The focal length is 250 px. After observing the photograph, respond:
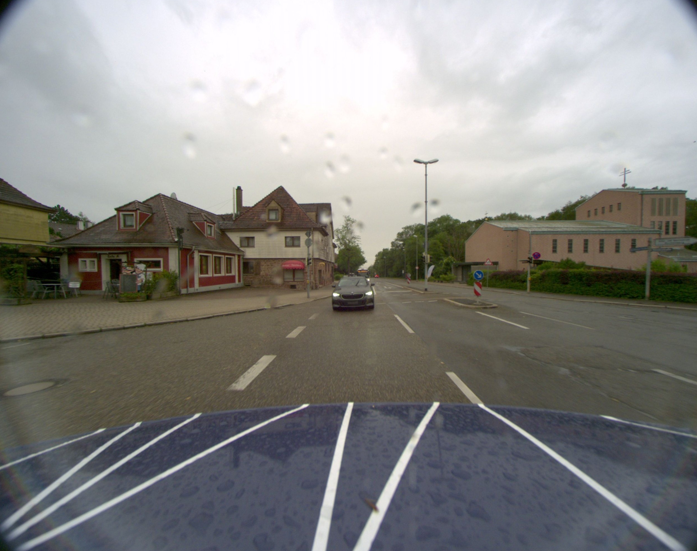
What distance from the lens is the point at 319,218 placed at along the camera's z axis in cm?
3228

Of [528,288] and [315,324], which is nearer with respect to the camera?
[315,324]

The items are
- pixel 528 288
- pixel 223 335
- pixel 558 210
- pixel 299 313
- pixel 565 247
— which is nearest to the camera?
pixel 223 335

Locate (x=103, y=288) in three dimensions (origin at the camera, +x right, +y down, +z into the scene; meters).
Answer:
(-15.63, 0.81, 16.36)

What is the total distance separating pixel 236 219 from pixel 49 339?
2437 centimetres

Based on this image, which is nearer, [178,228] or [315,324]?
[315,324]

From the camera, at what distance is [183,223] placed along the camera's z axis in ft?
63.4

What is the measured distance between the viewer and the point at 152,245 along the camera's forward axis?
620 inches

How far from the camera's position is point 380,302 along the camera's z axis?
592 inches

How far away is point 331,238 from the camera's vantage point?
39038 millimetres

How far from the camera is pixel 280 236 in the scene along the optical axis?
25.5 meters

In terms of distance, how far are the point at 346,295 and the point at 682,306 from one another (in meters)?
17.1

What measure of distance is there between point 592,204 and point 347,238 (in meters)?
52.1

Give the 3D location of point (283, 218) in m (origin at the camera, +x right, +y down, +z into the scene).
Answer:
(-6.81, -5.92, 26.43)

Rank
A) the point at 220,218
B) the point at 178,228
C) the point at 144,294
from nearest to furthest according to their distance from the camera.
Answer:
the point at 144,294 → the point at 178,228 → the point at 220,218

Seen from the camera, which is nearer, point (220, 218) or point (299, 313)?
point (299, 313)

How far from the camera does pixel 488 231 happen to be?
162 feet

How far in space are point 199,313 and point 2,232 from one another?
23735 millimetres

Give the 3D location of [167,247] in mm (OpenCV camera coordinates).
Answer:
(-11221, -1730, 15838)

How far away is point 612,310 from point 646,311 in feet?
4.13

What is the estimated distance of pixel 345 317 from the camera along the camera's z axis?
9.92m

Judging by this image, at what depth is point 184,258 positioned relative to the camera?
1714 centimetres

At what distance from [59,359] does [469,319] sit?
11.3 meters
